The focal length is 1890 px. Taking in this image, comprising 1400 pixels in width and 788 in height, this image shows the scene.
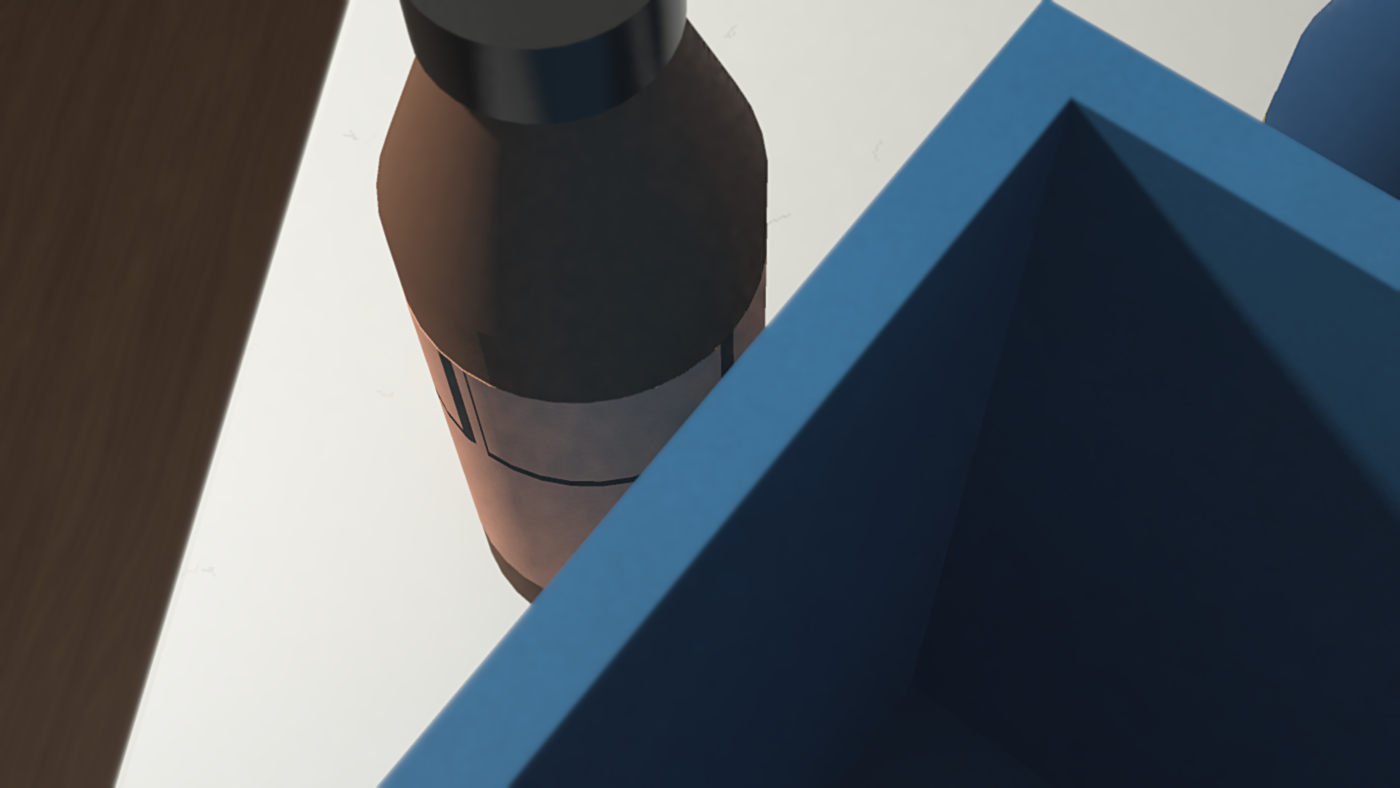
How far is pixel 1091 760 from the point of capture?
280mm

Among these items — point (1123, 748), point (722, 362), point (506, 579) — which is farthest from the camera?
point (506, 579)

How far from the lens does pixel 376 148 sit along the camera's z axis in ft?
1.176

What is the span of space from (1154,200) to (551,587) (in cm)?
6.2

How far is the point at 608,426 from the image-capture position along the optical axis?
241mm

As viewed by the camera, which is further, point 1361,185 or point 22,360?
point 22,360

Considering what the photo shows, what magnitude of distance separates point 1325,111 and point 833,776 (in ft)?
0.404

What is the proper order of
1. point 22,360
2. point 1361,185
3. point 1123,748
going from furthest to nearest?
point 22,360
point 1123,748
point 1361,185

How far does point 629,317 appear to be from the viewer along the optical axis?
219mm

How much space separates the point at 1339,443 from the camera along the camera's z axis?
17.1 centimetres

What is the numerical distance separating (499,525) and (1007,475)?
0.095 m

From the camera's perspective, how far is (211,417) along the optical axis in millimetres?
1325

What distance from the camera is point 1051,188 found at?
170mm

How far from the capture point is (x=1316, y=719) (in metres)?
0.219

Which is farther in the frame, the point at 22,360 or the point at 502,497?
the point at 22,360

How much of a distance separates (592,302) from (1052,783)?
0.425 feet

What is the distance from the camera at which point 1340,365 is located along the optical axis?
0.162 meters

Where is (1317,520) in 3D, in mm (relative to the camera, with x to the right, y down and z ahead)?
(60, 12, 184)

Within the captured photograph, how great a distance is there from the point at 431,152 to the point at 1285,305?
0.095 metres

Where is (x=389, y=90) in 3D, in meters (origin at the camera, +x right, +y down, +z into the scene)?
(-0.060, -0.058, 0.364)

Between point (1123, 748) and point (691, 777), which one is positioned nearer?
point (691, 777)

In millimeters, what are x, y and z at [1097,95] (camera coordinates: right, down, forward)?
(33, -25, 158)

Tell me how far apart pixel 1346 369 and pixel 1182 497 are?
0.129 ft
